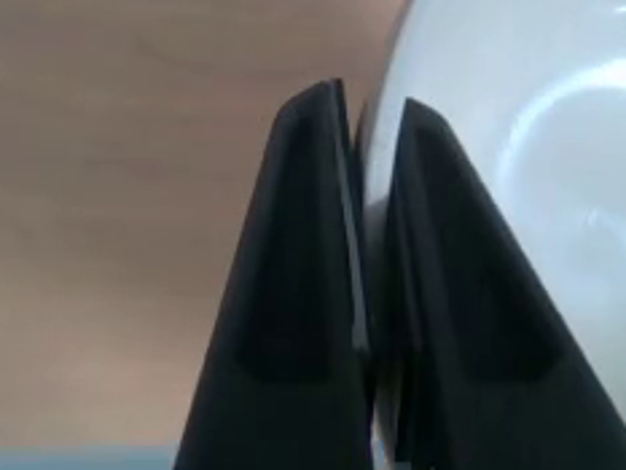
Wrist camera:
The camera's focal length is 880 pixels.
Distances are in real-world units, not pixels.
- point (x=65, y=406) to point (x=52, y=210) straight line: 4 centimeters
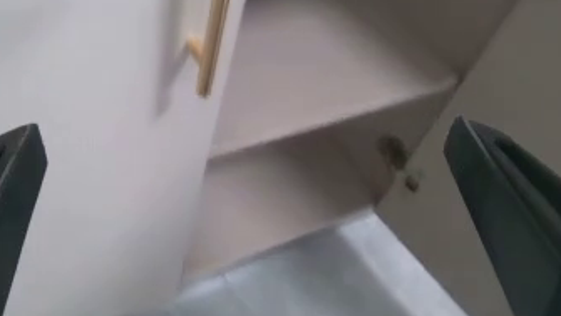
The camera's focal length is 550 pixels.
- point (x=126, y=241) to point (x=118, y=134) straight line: 18 centimeters
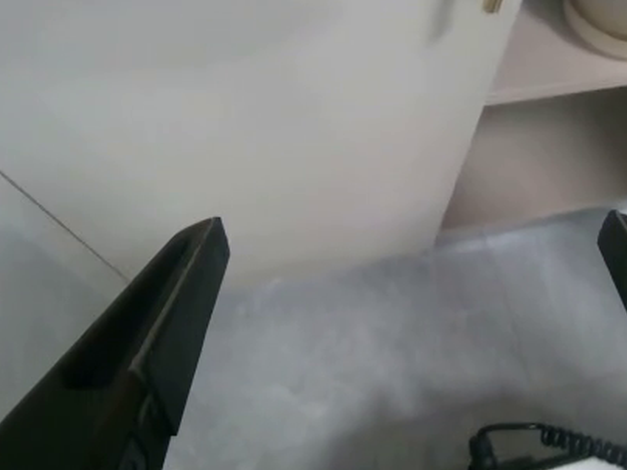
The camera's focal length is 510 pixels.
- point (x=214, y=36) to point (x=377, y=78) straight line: 11 centimeters
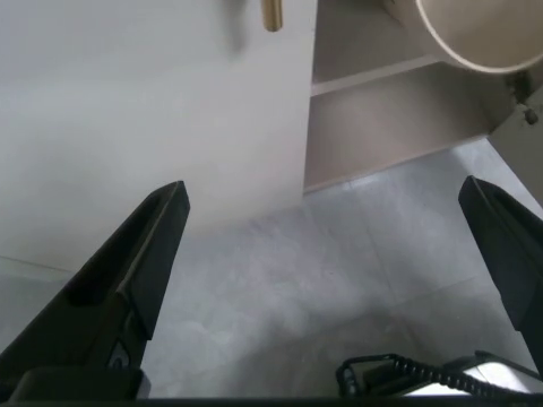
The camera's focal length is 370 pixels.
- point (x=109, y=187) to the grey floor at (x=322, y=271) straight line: 44 centimeters
